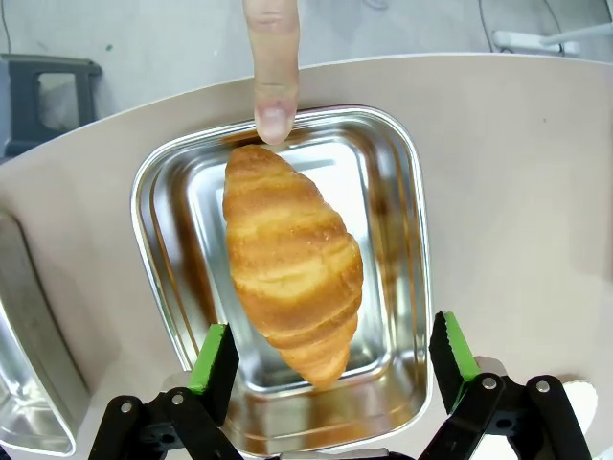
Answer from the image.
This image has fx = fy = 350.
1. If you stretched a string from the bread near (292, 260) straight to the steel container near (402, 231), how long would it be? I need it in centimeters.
5.7cm.
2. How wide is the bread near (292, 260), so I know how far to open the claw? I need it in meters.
0.065m.
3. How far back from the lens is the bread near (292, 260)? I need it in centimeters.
15.9cm.
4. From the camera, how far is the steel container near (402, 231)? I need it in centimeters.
17.0cm.
